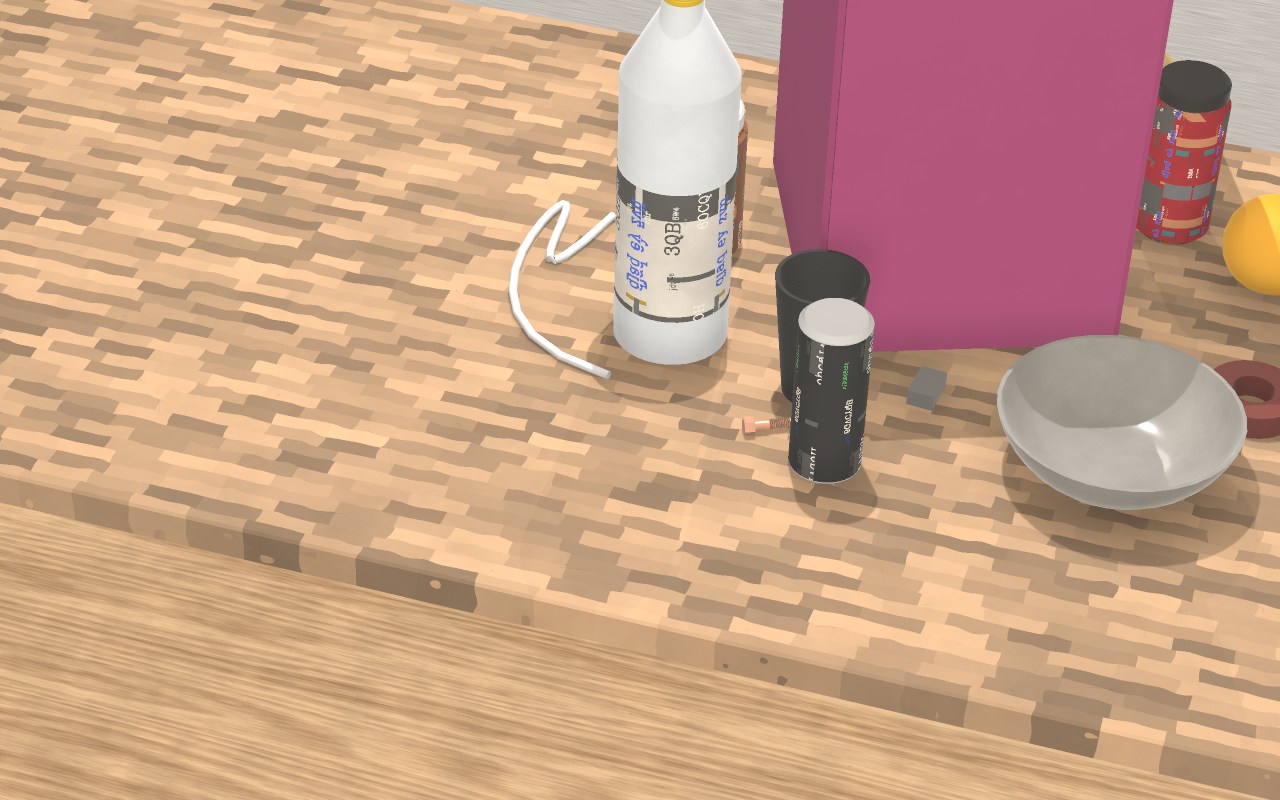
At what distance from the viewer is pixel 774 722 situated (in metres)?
3.095

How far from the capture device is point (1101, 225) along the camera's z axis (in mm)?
2076

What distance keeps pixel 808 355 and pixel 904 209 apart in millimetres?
173

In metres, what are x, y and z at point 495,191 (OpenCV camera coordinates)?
(-0.118, -0.171, 2.289)

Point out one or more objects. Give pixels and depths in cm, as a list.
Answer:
- bolt (763, 424): 204.9 cm
- can (830, 390): 195.2 cm

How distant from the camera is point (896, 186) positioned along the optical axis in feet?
6.690

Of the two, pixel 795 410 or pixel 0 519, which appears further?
pixel 0 519

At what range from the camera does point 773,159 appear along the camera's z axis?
2327 mm

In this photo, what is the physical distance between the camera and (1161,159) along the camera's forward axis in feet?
7.232

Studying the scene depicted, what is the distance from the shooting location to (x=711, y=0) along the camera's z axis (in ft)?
9.091

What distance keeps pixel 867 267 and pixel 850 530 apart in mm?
222

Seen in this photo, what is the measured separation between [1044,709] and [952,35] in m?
0.478

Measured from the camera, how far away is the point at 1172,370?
2.060m

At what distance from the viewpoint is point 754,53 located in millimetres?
2793

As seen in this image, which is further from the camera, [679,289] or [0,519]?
[0,519]

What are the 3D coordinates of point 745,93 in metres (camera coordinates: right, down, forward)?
(0.091, -0.265, 2.414)

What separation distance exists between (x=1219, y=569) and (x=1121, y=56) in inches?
14.54

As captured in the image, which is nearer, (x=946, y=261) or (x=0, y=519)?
(x=946, y=261)
